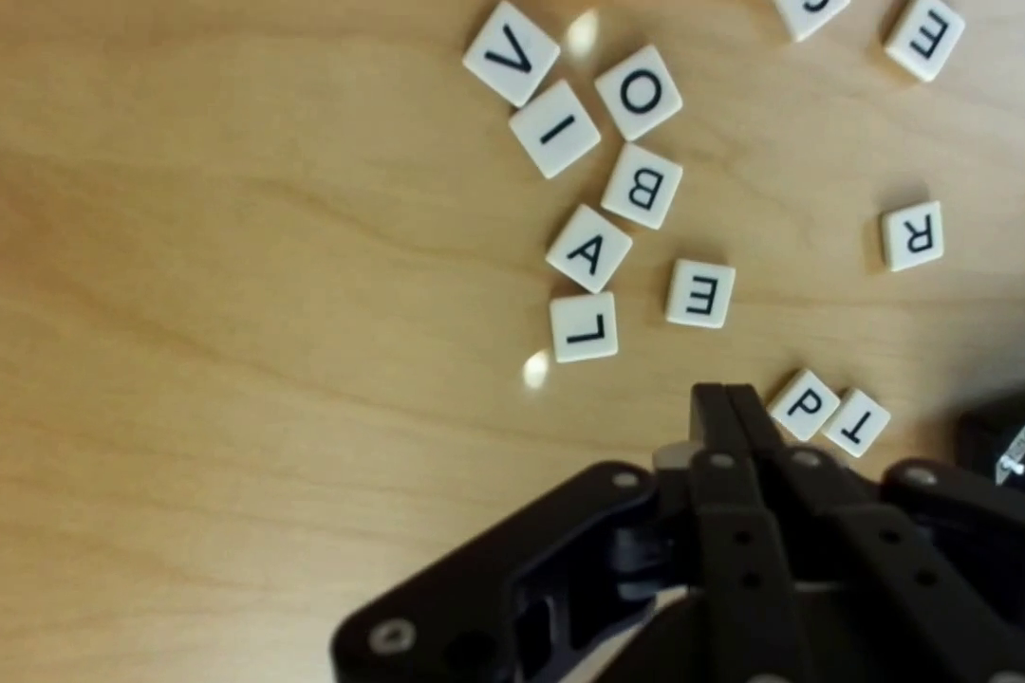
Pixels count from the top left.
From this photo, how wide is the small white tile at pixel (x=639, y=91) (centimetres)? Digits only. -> 1.9
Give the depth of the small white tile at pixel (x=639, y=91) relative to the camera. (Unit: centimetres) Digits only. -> 18.6
